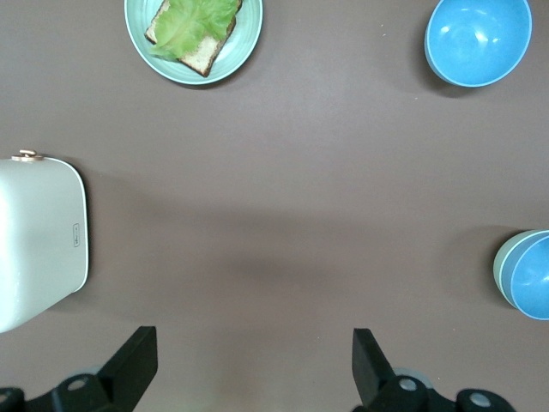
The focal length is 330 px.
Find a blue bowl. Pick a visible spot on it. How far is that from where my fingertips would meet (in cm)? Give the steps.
Where the fingertips would meet: at (256, 335), depth ≈ 16.4 cm
Blue bowl: at (521, 266), depth ≈ 53.6 cm
Forward = object depth − fingertip depth = 53.6 − 16.4 = 37.2 cm
Right of the fingertips ≈ 40.7 cm
Down from the fingertips ≈ 3.0 cm
Straight-line distance = √(forward² + right² + down²) = √(37.2² + 40.7² + 3.0²) = 55.2 cm
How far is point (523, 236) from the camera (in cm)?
50.6
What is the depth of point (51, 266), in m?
0.473
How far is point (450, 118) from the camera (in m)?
0.505
